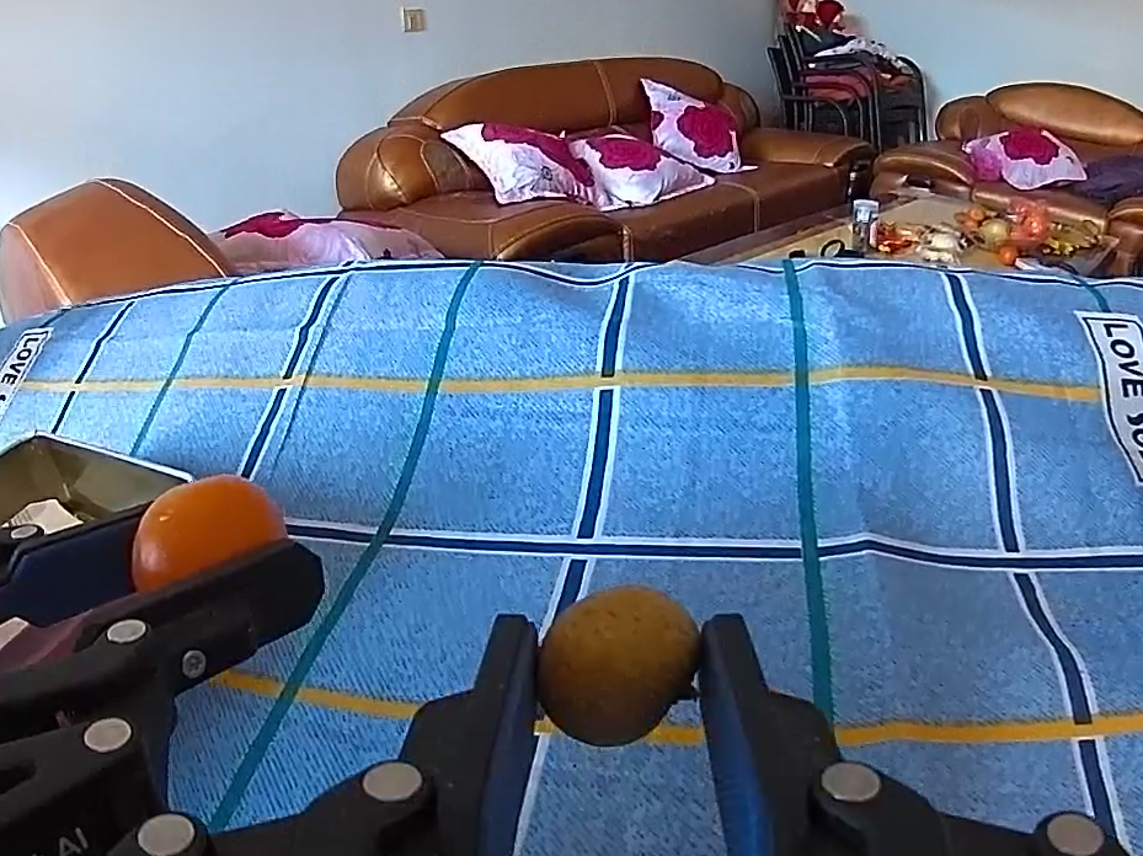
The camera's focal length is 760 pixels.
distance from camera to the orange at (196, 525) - 5.2 inches
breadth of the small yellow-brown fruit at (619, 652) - 1.1 inches
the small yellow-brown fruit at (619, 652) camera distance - 4.4 inches
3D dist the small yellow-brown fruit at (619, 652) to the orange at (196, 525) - 3.4 inches
